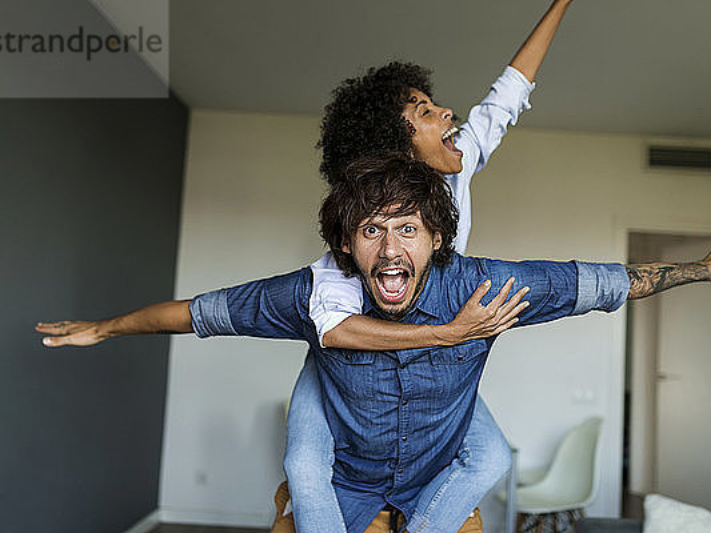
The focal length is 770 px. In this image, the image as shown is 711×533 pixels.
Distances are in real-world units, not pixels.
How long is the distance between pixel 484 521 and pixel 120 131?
10.9 ft

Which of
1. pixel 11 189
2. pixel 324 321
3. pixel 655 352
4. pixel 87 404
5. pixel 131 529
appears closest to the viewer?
pixel 324 321

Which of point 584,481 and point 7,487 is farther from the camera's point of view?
point 584,481

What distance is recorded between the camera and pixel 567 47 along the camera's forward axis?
12.9ft

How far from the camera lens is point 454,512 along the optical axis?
1673 mm

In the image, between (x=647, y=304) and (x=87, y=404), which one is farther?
(x=647, y=304)

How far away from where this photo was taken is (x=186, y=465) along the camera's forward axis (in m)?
5.21

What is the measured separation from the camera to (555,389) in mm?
5220

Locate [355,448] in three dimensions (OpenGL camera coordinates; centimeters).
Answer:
(0, -40, -167)

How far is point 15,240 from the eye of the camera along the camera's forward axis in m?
3.20

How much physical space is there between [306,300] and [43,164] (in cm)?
228

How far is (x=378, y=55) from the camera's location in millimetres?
4159

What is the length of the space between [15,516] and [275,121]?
3.05 m

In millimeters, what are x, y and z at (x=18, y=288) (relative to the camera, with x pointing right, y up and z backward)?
(-1415, -92, -3239)

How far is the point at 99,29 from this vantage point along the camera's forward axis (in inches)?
150

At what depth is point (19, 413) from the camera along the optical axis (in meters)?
3.30

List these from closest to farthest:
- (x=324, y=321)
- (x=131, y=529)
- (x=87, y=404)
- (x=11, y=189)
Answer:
(x=324, y=321) → (x=11, y=189) → (x=87, y=404) → (x=131, y=529)

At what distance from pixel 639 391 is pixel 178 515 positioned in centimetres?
430

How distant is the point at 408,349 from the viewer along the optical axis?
5.02 ft

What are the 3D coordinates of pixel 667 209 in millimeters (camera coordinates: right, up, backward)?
(2161, 393, -5273)

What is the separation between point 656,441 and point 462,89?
3769 millimetres

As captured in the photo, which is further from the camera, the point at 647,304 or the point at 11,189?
the point at 647,304

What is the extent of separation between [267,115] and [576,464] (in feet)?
10.1
